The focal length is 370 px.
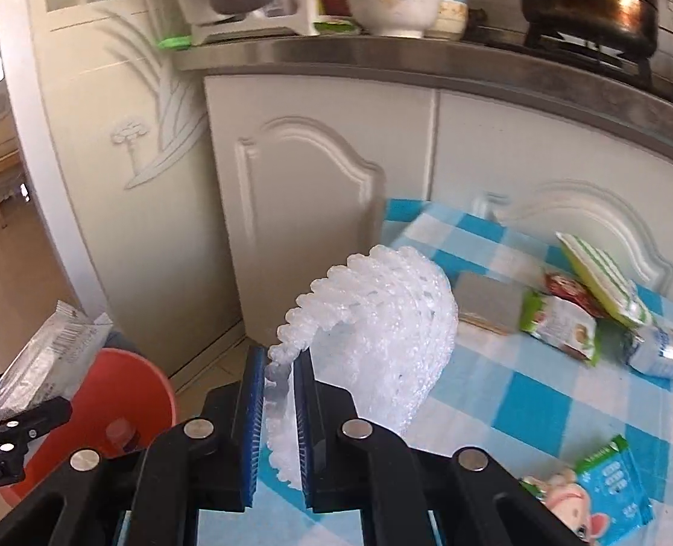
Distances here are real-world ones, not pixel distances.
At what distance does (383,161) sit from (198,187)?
441 mm

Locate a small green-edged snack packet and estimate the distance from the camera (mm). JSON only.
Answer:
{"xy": [564, 324], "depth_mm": 262}

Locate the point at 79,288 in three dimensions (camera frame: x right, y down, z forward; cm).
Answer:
(-44.5, 3.1, 53.8)

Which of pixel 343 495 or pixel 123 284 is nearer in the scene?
pixel 343 495

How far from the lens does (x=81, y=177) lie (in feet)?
1.644

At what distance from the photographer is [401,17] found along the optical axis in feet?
1.195

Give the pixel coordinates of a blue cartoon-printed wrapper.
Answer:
(595,495)

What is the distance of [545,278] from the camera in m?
0.310

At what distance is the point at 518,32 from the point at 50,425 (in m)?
1.006

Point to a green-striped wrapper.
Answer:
(604, 279)

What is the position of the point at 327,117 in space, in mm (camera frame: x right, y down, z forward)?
(-8, -212, 476)

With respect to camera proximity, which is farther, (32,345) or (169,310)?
(169,310)

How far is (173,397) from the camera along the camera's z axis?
312 mm

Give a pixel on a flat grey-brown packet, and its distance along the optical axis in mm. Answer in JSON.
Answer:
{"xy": [486, 300], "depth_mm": 301}

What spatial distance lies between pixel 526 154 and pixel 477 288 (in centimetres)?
17.4

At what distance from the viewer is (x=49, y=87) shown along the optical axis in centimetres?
38.8

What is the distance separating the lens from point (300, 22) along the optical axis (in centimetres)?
40.0

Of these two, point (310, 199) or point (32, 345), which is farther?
point (310, 199)

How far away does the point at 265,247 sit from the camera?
69.5 cm

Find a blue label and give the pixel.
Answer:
[664,350]

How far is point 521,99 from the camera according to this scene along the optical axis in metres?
0.331

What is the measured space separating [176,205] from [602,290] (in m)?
0.730
